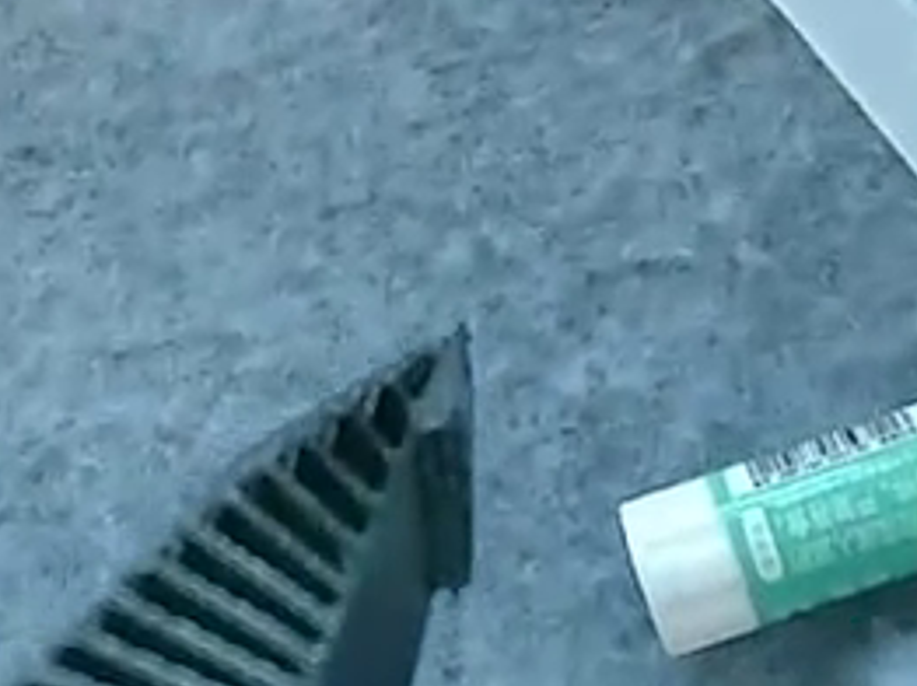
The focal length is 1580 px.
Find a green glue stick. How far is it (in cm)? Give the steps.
Position in the image: (883, 498)
Opposite edges: (852, 429), (903, 579)
Span in the image = sqrt((903 - 852)^2 + (579 - 429)^2) = 158 px
Real span ≈ 1.9 cm
Distance = focal length * real span / span in the image = 1580 * 1.9 / 158 = 19.0 cm
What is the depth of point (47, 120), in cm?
26.3
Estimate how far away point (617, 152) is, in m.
0.24
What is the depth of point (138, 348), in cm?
23.9
